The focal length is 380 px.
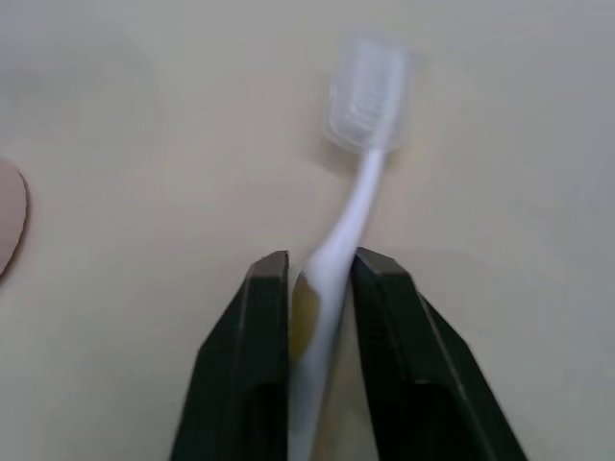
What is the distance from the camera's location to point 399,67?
113mm

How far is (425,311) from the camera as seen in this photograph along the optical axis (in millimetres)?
68

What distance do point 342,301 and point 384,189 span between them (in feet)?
0.13

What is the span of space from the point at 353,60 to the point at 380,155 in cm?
3.2

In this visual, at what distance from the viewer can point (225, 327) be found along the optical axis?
66mm

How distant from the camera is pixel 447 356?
0.06 metres

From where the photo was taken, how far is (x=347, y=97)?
0.11 meters

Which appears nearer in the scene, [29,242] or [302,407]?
[302,407]

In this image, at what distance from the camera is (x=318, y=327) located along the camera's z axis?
0.08 m

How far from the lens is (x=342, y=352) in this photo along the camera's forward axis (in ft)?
0.29

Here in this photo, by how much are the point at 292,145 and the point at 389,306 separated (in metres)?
0.07

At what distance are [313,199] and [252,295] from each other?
0.05 meters

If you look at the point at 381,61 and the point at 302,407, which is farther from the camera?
the point at 381,61

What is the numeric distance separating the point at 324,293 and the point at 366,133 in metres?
0.05

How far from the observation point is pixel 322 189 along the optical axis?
11.3 centimetres

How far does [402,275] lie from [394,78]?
0.215 feet

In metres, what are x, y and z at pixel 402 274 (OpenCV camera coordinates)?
(0.020, 0.009, 0.075)

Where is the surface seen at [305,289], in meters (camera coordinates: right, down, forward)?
(0.001, 0.014, 0.088)

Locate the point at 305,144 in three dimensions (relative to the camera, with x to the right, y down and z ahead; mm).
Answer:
(1, -27, 121)

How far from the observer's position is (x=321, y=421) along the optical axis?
8.4 centimetres
